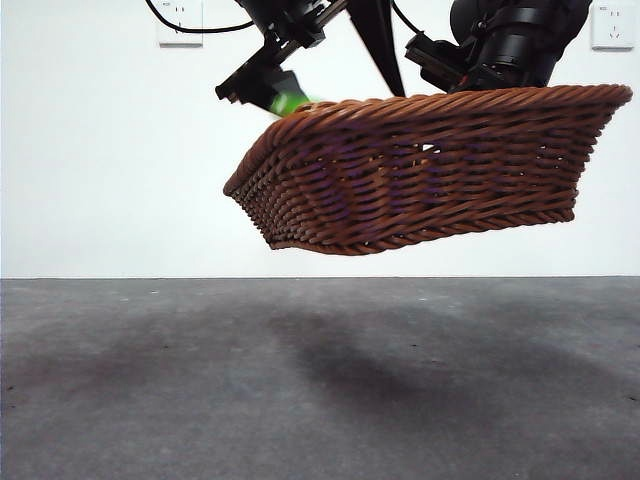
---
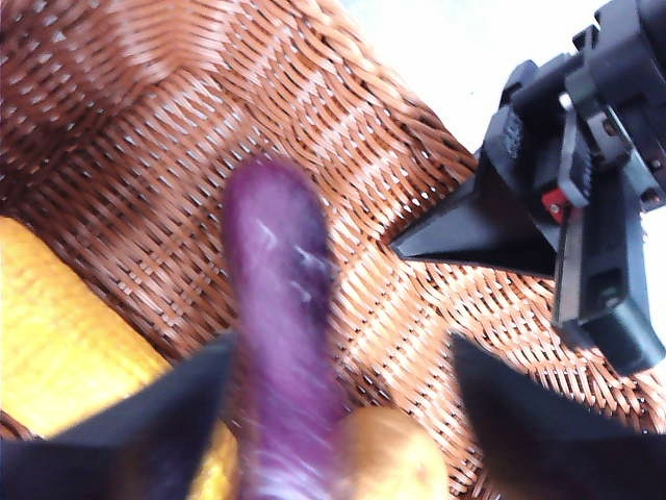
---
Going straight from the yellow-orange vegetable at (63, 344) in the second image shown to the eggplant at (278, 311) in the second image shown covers 10 centimetres.
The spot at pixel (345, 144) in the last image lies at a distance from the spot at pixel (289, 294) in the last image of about 12 centimetres.
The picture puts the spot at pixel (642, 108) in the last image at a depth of 16 centimetres.
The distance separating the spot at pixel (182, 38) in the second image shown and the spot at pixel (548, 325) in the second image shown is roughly 22 centimetres.
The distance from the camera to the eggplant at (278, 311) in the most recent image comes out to 13 centimetres.
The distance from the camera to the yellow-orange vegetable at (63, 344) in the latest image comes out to 17 centimetres.
